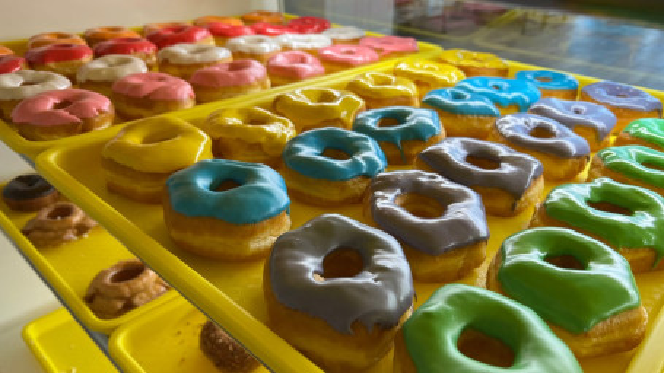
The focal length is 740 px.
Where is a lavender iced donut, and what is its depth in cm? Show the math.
Position in the image: (431, 222)
Endpoints: (375, 177), (480, 262)
Size in the image = √((480 - 375)² + (262 - 177)²) = 135 px
Real size ≈ 8.9 cm
Distance = focal length × real size / size in the image = 740 × 8.9 / 135 = 48.8 cm
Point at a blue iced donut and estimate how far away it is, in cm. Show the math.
Position in the image: (226, 209)
Endpoints: (164, 206), (289, 210)
Size in the image = √((289 - 164)² + (210 - 206)²) = 125 px
Real size ≈ 8.3 cm
Distance = focal length × real size / size in the image = 740 × 8.3 / 125 = 49.1 cm
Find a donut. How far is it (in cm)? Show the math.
Position in the image: (572, 289)
Endpoints: (502, 244), (642, 335)
Size in the image = √((642 - 502)² + (335 - 244)²) = 167 px
Real size ≈ 9.5 cm
Distance = focal length × real size / size in the image = 740 × 9.5 / 167 = 42.1 cm
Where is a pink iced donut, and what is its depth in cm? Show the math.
Position in the image: (62, 114)
Endpoints: (12, 120), (113, 108)
Size in the image = √((113 - 12)² + (120 - 108)²) = 102 px
Real size ≈ 8.8 cm
Distance = focal length × real size / size in the image = 740 × 8.8 / 102 = 63.8 cm
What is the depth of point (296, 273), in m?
0.422
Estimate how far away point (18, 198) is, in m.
0.758
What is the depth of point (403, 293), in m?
0.416
